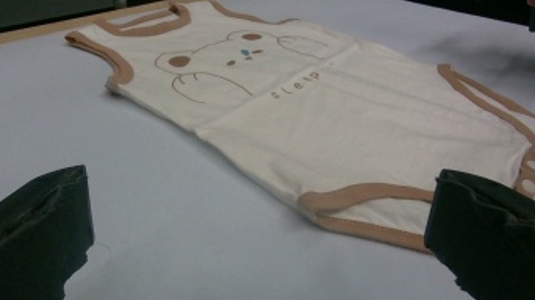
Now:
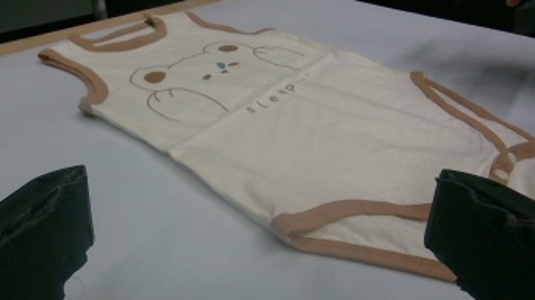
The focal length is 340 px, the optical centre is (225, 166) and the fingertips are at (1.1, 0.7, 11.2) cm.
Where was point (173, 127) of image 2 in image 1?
[198, 108]
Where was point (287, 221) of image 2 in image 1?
[313, 200]
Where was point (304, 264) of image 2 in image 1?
[328, 245]
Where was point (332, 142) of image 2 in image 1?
[357, 129]
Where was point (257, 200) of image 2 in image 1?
[283, 179]
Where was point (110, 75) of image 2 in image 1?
[135, 58]
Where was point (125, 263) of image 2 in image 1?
[139, 249]
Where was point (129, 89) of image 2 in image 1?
[154, 72]
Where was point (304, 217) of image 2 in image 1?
[330, 198]
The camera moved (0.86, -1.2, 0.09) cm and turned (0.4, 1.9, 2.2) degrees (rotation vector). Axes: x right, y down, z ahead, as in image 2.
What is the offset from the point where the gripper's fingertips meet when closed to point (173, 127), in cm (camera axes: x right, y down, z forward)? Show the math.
Match in image 1: (198, 108)
Lens distortion: small
With the camera's turn undone = (198, 108) rotated by (-0.4, -1.9, -2.2) degrees = (184, 112)
Parallax in y = 112 - 127 = -15 px
Pixels from centre = 112 - 166 = -54 px
Depth = (focal length * move down - pixels from centre * move ahead) / parallax = (340 * (-1.2) - (-54) * 0.09) / (-15) = (-408 - (-4.86)) / (-15) = -403.14 / (-15) = 26.9 cm
Right of the camera = (x - centre x) * depth / focal length = (173 - 225) * 26.9 / 340 = -4.1 cm
Down from the camera = (y - centre y) * depth / focal length = (127 - 166) * 26.9 / 340 = -3.1 cm
From the fingertips = (right, down, depth) - fingertips = (-4.1, -3.1, 26.9) - (1.1, 0.7, 11.2) = (-5.2, -3.8, 15.7) cm
Between the fingers? no
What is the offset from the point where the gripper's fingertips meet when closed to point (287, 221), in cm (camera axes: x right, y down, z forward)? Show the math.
Match in image 1: (313, 200)
Lens distortion: small
With the camera's turn undone = (313, 200) rotated by (-0.4, -1.9, -2.2) degrees = (302, 199)
Parallax in y = 199 - 221 = -22 px
Pixels from centre = 199 - 166 = 33 px
Depth = (focal length * move down - pixels from centre * move ahead) / parallax = (340 * (-1.2) - 33 * 0.09) / (-22) = (-408 - 2.97) / (-22) = -410.97 / (-22) = 18.7 cm
Right of the camera = (x - centre x) * depth / focal length = (287 - 225) * 18.7 / 340 = 3.4 cm
Down from the camera = (y - centre y) * depth / focal length = (221 - 166) * 18.7 / 340 = 3.0 cm
From the fingertips = (right, down, depth) - fingertips = (3.4, 3.0, 18.7) - (1.1, 0.7, 11.2) = (2.3, 2.3, 7.5) cm
Between the fingers? no
